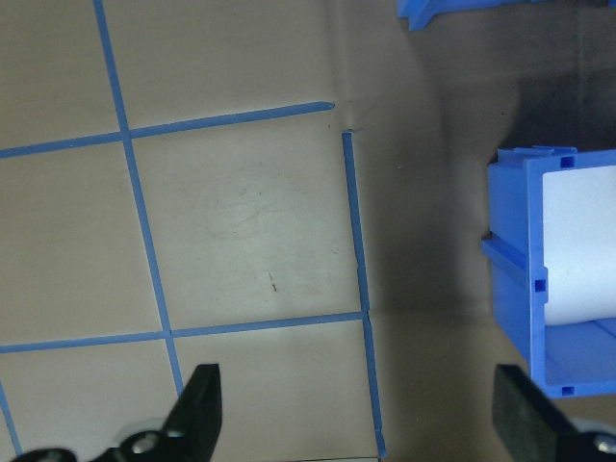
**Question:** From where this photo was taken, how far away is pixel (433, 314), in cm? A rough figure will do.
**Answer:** 51 cm.

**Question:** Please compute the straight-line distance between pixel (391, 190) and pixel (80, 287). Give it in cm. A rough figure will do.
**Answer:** They're about 39 cm apart.

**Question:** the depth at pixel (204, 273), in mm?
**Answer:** Pixel (204, 273) sits about 520 mm away.

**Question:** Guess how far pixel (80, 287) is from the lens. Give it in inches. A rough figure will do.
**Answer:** It's roughly 21 in from the lens.

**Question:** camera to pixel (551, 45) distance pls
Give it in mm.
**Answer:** The depth is 439 mm.

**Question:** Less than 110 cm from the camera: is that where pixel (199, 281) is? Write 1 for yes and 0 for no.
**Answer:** 1

